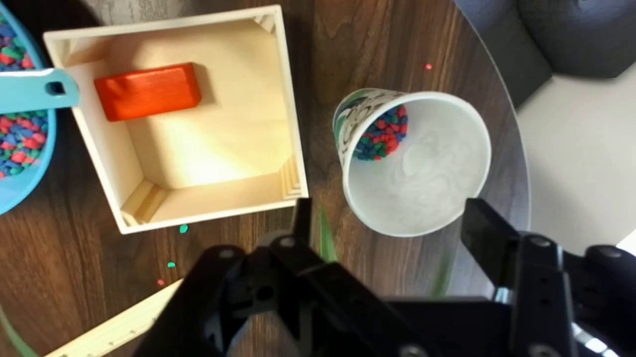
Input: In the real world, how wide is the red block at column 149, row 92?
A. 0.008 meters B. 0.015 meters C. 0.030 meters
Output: C
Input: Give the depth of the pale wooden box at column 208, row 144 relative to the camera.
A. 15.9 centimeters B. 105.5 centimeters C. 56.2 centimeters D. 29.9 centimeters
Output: D
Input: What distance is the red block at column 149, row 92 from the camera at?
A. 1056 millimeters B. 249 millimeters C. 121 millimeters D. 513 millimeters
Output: B
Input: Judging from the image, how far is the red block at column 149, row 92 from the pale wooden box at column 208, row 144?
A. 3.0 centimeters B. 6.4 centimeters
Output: B
